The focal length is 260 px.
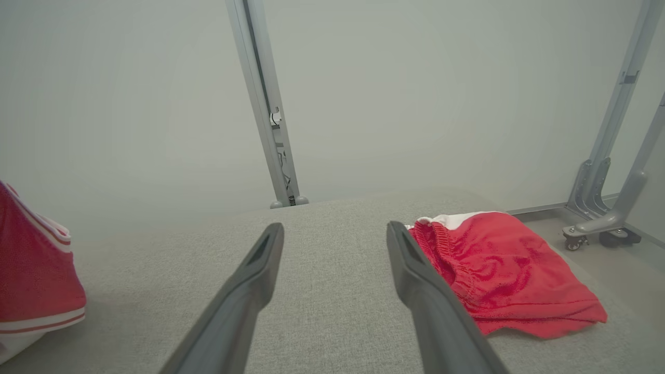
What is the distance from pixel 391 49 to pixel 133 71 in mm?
608

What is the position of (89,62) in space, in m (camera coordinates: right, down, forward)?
(-0.547, -0.332, 0.553)

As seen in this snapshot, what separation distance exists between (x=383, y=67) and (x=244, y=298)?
689mm

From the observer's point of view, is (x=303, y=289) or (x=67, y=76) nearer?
(x=303, y=289)

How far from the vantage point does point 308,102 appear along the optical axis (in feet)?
2.150

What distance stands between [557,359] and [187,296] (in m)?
0.352

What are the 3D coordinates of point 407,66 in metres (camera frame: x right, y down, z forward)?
(0.190, -0.353, 0.632)

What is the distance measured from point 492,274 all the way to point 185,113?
71.3cm

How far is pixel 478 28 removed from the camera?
0.602m

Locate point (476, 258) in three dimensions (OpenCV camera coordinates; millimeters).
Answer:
(143, 50, 250)

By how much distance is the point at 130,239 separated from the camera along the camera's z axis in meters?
0.428

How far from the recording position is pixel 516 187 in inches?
32.70

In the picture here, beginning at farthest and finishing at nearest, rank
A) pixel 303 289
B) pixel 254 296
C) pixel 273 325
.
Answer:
pixel 303 289 → pixel 273 325 → pixel 254 296

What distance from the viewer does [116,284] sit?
1.042 feet

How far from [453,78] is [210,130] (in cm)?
64.0

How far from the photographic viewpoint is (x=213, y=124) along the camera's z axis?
65.2 centimetres

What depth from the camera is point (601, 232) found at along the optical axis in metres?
0.757

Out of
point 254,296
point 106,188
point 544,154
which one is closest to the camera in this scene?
point 254,296

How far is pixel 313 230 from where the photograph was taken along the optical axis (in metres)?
0.383

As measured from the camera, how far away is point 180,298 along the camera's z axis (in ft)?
0.933

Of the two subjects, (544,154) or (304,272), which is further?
(544,154)

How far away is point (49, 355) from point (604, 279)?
3.669ft

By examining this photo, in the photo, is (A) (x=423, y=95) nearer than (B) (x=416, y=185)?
Yes
